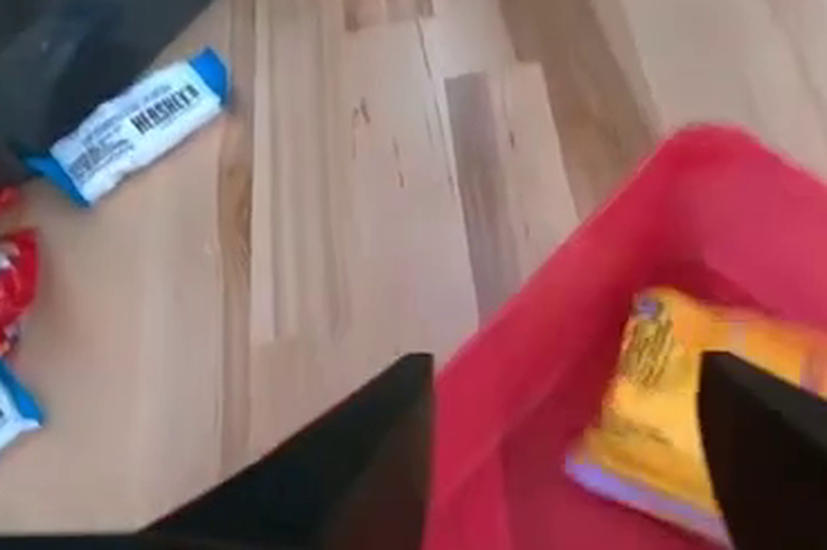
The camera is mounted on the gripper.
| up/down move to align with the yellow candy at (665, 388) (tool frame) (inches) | 2.1 down |
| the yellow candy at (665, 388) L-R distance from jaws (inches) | 1.4 to the right |
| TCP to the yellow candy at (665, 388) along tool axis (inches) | 3.5 |
